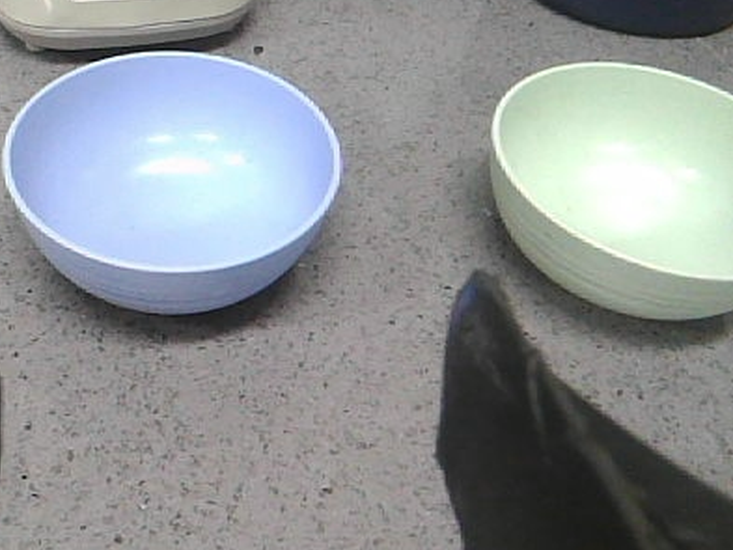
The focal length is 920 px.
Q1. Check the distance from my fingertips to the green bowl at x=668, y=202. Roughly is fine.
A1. 37 centimetres.

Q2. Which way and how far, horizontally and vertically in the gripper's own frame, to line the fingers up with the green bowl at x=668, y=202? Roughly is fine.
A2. Right by 20 centimetres; down by 8 centimetres.

